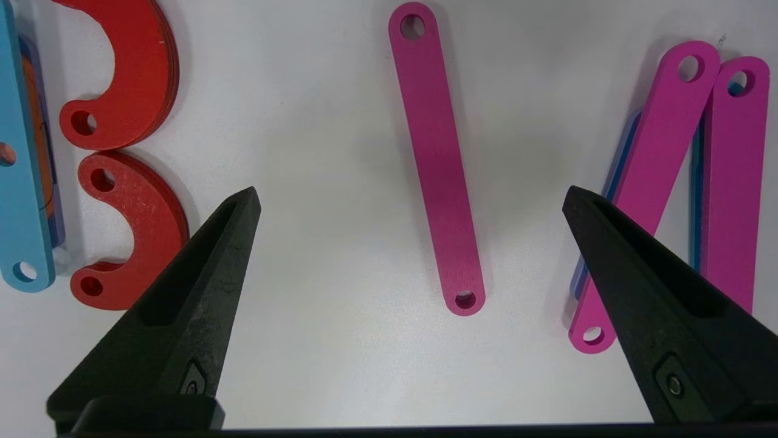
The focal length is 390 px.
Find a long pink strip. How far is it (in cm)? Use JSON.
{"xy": [736, 114], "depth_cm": 14.4}
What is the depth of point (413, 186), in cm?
16.5
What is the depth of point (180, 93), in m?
0.155
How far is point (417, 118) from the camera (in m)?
0.152
